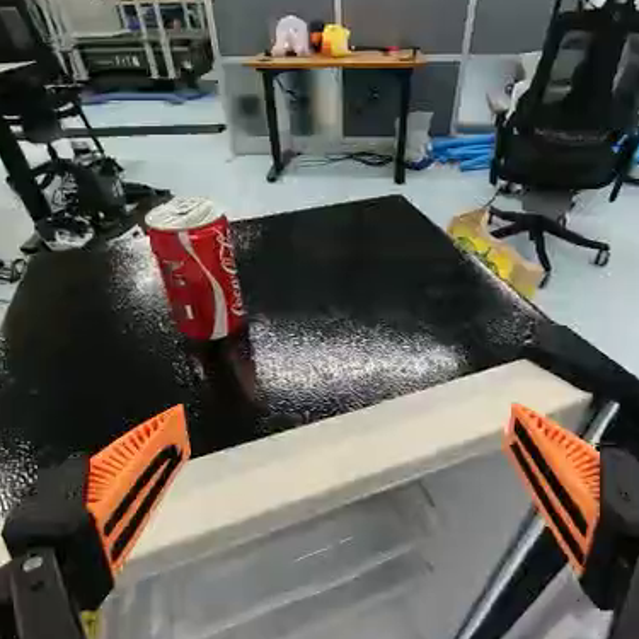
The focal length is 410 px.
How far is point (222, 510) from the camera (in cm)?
23.2
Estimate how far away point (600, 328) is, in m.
1.606
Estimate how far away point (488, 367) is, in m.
0.319
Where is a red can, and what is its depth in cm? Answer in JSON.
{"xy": [188, 227], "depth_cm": 28.0}
